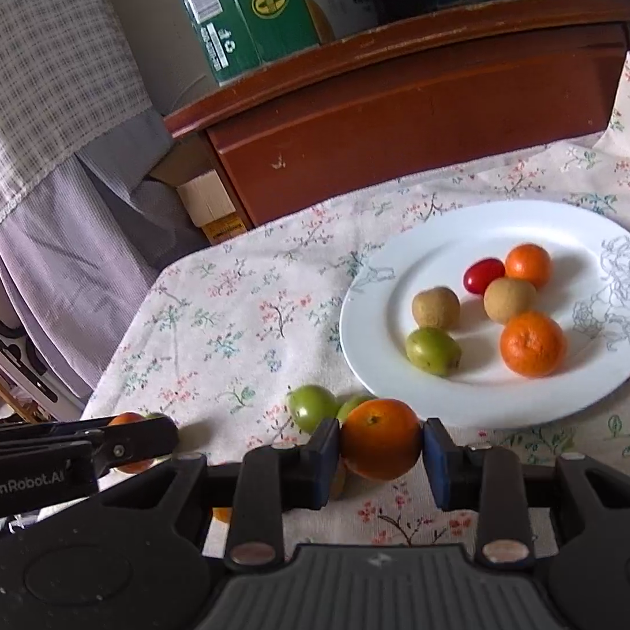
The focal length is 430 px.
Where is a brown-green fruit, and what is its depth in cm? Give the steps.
Location: (437, 306)
Opposite edges: (412, 308), (460, 308)
Span in the image = 460 - 412 = 48 px
Real span ≈ 2.8 cm
Depth = focal length × real span / span in the image = 430 × 2.8 / 48 = 25.1 cm
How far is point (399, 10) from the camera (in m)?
0.499
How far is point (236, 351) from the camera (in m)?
0.320
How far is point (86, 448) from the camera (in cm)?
11.7
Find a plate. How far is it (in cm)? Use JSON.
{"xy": [603, 293], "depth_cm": 23.5}
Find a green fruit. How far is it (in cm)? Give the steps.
Location: (434, 351)
Opposite edges: (405, 341), (459, 359)
Span in the image = √((459 - 405)² + (359 - 341)²) = 57 px
Real span ≈ 3.1 cm
Depth = focal length × real span / span in the image = 430 × 3.1 / 57 = 23.4 cm
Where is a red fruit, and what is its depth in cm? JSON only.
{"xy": [488, 270], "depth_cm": 26.1}
